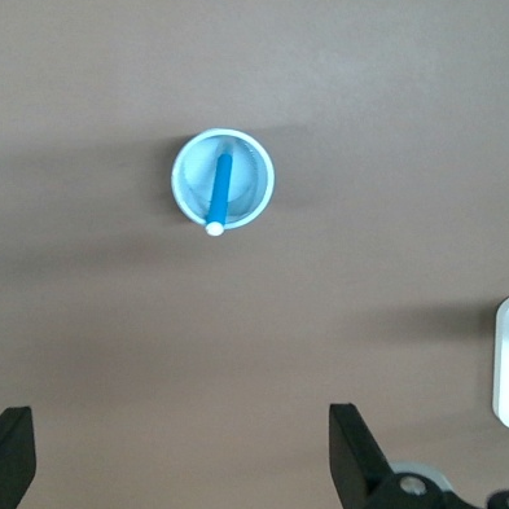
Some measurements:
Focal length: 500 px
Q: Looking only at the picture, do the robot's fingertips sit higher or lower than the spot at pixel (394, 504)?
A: higher
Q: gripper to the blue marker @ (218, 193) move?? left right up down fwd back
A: 1.6 centimeters right / 5.9 centimeters up / 31.0 centimeters forward
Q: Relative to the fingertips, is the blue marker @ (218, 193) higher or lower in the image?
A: higher
